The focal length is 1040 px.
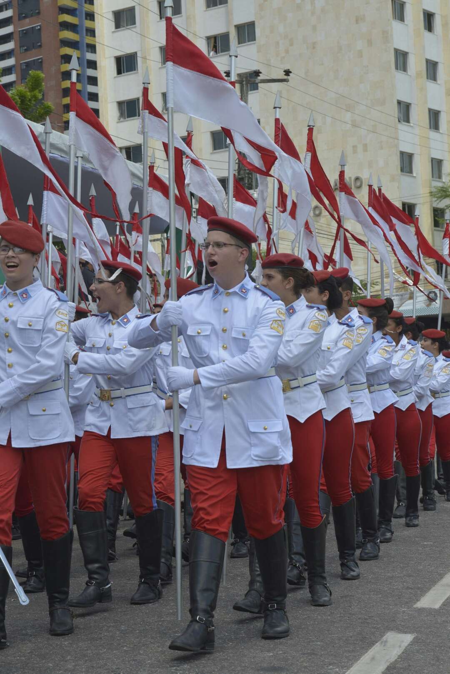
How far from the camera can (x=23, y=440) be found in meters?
5.30

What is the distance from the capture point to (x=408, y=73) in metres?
46.0

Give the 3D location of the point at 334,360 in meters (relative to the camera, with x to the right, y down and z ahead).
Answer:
(0.74, 0.16, 7.07)

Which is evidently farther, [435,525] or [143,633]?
[435,525]

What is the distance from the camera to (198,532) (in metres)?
5.01

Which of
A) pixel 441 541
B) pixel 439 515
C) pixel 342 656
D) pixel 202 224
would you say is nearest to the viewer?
pixel 342 656

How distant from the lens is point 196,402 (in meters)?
5.28

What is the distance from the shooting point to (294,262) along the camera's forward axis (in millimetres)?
6352

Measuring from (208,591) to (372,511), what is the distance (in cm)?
308

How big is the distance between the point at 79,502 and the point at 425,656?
225 centimetres

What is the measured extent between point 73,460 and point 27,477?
285 centimetres

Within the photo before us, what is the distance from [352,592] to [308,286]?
6.37 ft

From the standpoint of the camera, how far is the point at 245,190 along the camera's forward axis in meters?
12.1

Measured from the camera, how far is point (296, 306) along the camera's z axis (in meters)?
6.50

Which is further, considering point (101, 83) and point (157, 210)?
point (101, 83)

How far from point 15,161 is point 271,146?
5.88m

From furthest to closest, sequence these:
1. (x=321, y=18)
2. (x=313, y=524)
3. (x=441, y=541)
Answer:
(x=321, y=18)
(x=441, y=541)
(x=313, y=524)

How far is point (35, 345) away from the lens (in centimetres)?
542

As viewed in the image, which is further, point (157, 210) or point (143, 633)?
point (157, 210)

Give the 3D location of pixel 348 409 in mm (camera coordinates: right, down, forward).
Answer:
(827, 488, 6980)

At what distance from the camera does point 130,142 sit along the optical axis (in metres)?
52.6

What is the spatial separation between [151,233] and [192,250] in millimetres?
4318

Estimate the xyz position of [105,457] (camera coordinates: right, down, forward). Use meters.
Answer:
(-0.72, 0.72, 6.23)
